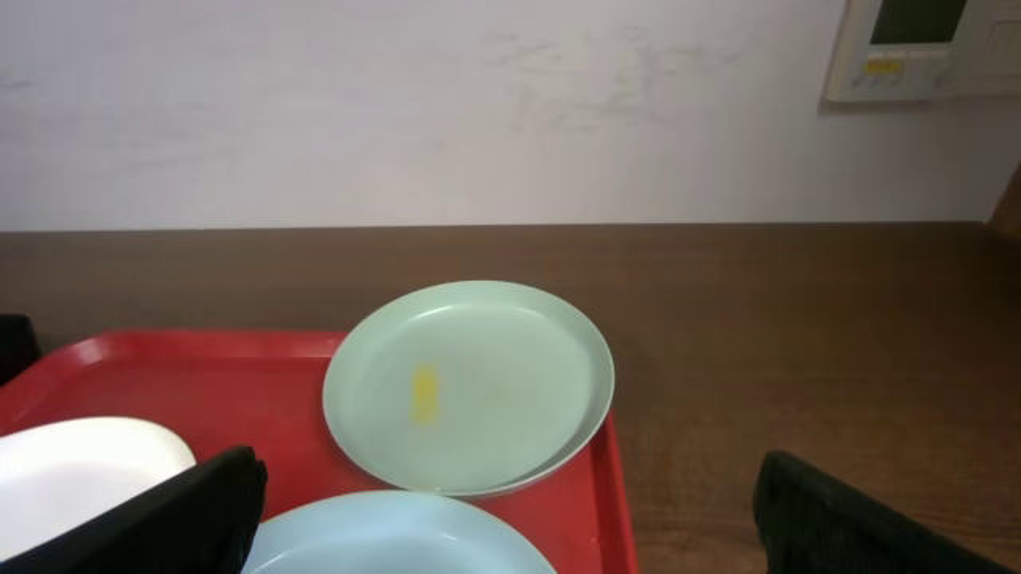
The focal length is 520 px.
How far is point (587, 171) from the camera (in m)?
0.59
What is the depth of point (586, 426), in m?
0.31
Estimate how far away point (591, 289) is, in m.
0.48
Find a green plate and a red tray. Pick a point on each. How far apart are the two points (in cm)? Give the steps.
Green plate: at (469, 388), depth ≈ 34.9 cm
Red tray: at (225, 385), depth ≈ 37.2 cm
Offset in the image plane ≈ 17.8 cm
Depth offset = 37.2 - 34.9 = 2.3 cm
Distance = sqrt(offset in the image plane^2 + depth offset^2) = sqrt(17.8^2 + 2.3^2) = 17.9 cm
